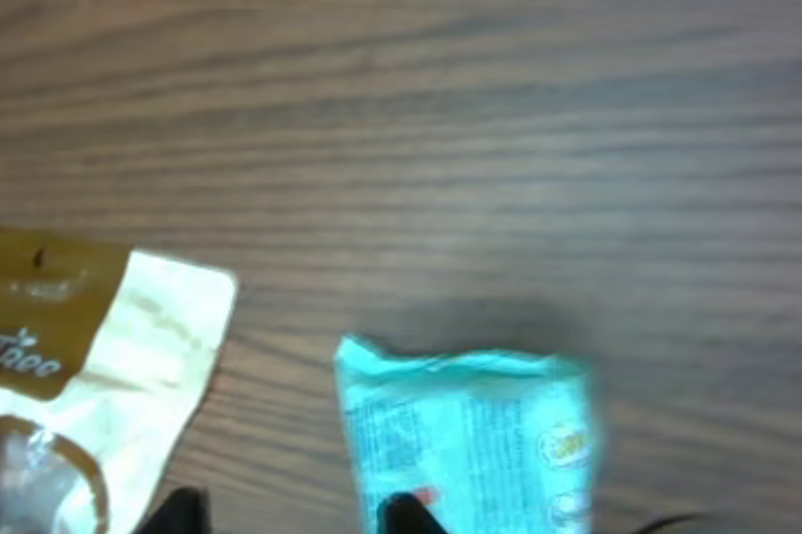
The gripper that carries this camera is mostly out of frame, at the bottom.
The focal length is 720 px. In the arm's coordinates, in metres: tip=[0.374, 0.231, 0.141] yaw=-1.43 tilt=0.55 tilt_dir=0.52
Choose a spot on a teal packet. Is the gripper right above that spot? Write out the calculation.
Teal packet: at (473, 430)
Where the gripper would land: (393, 411)
Error right in the picture ≈ 0.024 m
Error up in the picture ≈ -0.004 m
Picture right, in the arm's axes = (cos(yaw), sin(yaw)) = (cos(-1.43), sin(-1.43)) = (0.140, -0.990)
Picture up, in the arm's axes = (-sin(yaw), cos(yaw)) = (0.990, 0.140)
Move = error right * picture right + error up * picture up = 0.024 * (0.140, -0.990) + (-0.004) * (0.990, 0.140) = (-0.001, -0.024) m
New position = tip + move = (0.374, 0.231) + (-0.001, -0.024) = (0.373, 0.207) m
Length of the move = sqrt((-0.001)^2 + (-0.024)^2) = 0.024 m
Lined up (within 0.02 m)? 0.024 >= 0.02, so no
